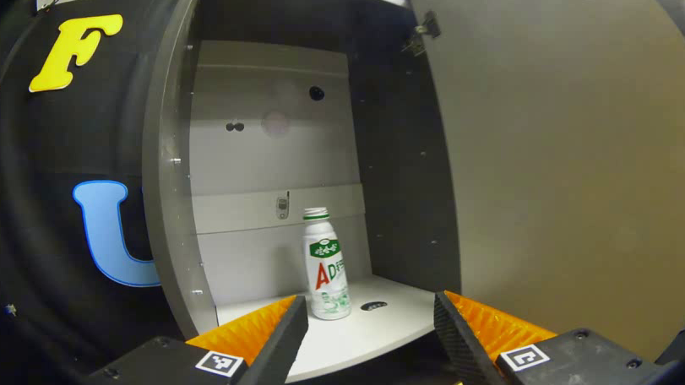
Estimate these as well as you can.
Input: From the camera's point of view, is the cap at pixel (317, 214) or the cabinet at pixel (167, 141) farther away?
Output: cap
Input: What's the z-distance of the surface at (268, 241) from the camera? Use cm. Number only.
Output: 51.7
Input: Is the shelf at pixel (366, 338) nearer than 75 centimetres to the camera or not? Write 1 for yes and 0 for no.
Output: 1
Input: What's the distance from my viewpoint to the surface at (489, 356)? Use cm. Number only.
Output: 7.4
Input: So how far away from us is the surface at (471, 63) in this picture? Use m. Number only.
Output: 0.291
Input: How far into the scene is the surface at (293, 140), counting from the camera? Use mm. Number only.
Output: 549
